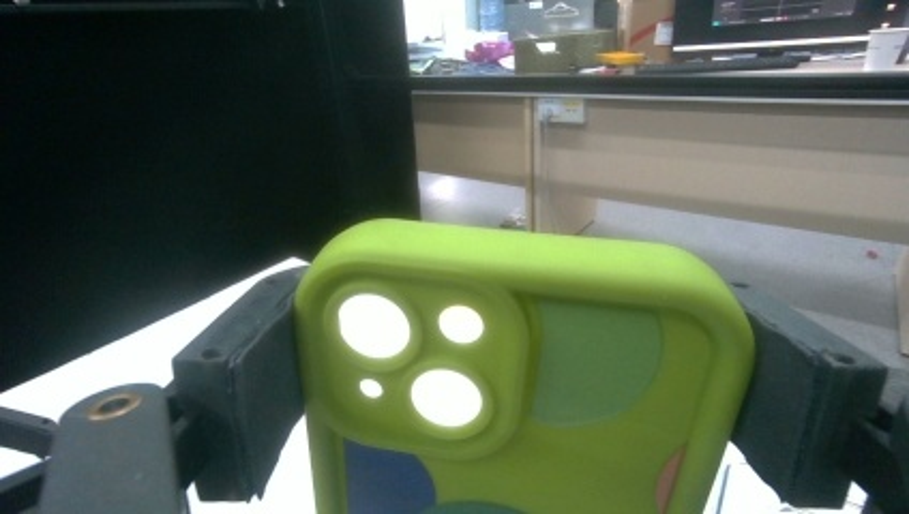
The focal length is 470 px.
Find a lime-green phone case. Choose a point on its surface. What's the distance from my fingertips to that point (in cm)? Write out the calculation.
Where the fingertips would meet: at (491, 285), depth ≈ 11.2 cm
Lime-green phone case: at (526, 360), depth ≈ 7.8 cm
Forward = object depth - fingertip depth = 7.8 - 11.2 = -3.4 cm
Right of the fingertips ≈ 0.3 cm
Down from the fingertips ≈ 1.1 cm
Distance = sqrt(forward^2 + right^2 + down^2) = sqrt((-3.4)^2 + 0.3^2 + 1.1^2) = 3.6 cm
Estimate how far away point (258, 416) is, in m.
0.072
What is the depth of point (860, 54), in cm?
139.8
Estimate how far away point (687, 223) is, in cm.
220.5
